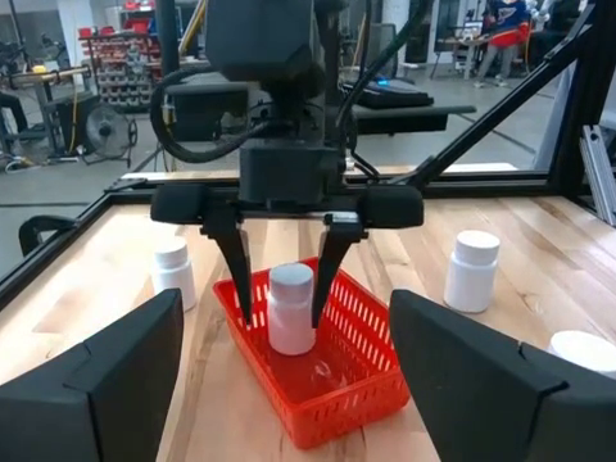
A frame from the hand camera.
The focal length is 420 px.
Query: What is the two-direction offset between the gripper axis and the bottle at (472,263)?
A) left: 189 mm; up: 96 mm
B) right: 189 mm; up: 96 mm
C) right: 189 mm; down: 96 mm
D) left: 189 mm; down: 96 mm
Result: C)
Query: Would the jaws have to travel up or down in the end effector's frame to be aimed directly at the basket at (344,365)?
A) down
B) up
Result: A)
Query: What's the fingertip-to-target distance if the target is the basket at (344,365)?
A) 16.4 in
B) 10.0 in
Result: B)
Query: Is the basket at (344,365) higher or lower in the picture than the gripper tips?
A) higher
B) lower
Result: B)
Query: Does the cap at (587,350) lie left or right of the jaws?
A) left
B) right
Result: B)
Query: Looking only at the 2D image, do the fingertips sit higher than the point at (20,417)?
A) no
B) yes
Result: B)
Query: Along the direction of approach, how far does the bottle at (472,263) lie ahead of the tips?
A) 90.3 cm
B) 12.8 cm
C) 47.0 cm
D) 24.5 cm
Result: D)
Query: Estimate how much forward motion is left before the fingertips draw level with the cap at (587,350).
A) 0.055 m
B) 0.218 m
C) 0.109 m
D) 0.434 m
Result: C)
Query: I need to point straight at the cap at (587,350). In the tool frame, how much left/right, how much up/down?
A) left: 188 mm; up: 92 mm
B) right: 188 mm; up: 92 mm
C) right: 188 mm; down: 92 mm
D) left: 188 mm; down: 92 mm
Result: C)
